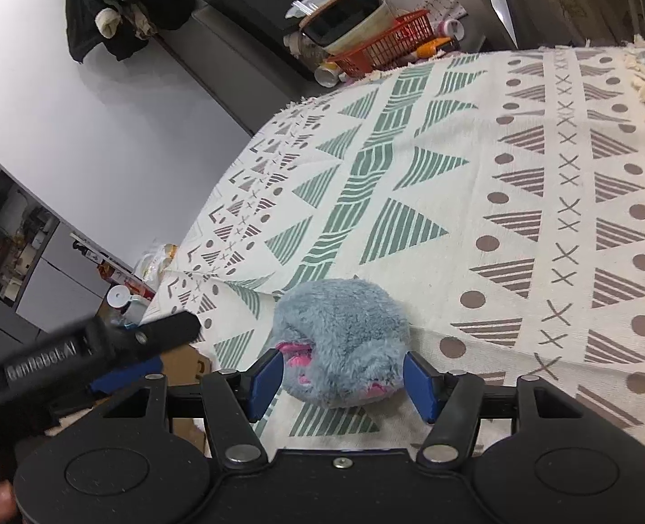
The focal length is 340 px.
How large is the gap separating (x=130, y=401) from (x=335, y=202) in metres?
0.336

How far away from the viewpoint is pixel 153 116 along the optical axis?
52.54 inches

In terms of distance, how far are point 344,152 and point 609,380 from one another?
39.6cm

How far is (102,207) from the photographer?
1.236 m

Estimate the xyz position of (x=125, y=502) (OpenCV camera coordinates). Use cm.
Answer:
(-3.3, 3.8, 3.7)

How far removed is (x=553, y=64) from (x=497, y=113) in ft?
0.395

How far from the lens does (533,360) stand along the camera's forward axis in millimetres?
161

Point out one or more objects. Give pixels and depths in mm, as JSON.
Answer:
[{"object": "patterned bedspread", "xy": [514, 181], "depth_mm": 244}]

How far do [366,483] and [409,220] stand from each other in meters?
0.256

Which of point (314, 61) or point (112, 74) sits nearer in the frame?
point (314, 61)

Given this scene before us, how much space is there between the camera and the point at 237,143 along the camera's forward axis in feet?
5.504

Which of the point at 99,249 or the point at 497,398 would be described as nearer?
the point at 497,398

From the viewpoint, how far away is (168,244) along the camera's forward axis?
1.349m

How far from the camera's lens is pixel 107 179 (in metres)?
1.233

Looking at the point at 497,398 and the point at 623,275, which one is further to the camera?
the point at 623,275

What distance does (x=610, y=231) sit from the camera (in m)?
0.173

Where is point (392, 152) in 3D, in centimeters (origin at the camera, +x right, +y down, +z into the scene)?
(7.9, -12.5, 36.5)

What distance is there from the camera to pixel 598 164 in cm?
20.0
